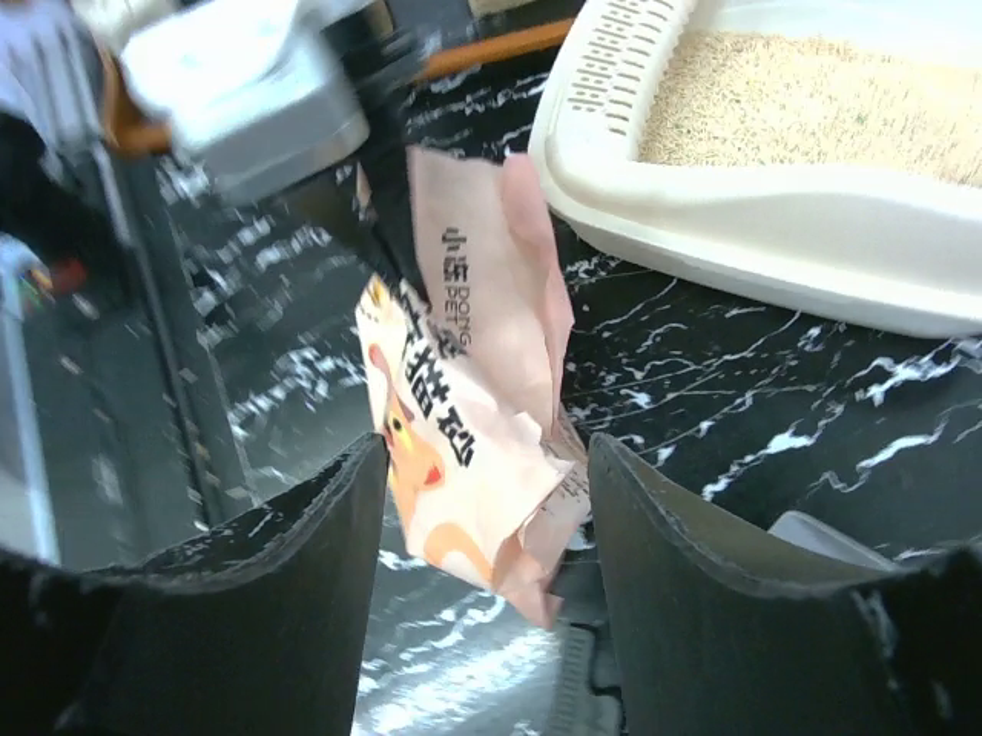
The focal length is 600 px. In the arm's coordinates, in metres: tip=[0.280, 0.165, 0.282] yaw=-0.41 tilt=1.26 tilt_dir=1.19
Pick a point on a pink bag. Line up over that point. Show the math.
Pink bag: at (465, 374)
Where the gripper would land: (521, 515)
Error right in the picture ≈ -0.023 m
Error up in the picture ≈ 0.063 m
Picture right, in the arm's axes = (cos(yaw), sin(yaw)) = (cos(-0.41), sin(-0.41)) = (0.917, -0.399)
Picture up, in the arm's axes = (-sin(yaw), cos(yaw)) = (0.399, 0.917)
Move = error right × picture right + error up × picture up = -0.023 × (0.917, -0.399) + 0.063 × (0.399, 0.917) = (0.004, 0.067) m
Target = tip + move = (0.280, 0.165) + (0.004, 0.067) = (0.284, 0.232) m
Length of the move = √(0.004² + 0.067²) = 0.067 m
Lined up before the move (within 0.02 m)? 0.067 ≥ 0.02, so no
